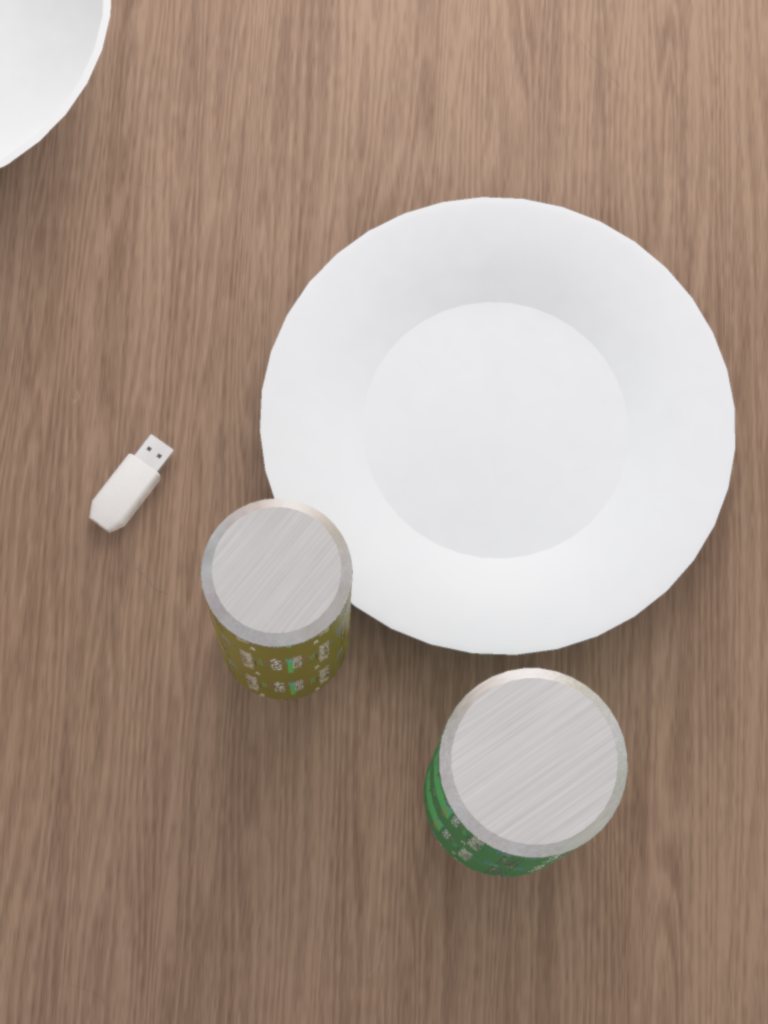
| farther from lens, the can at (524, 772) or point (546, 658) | point (546, 658) |
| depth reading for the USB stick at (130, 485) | 82.5 centimeters |
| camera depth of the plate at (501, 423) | 84.0 centimeters |
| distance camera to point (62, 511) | 83.0 centimeters |
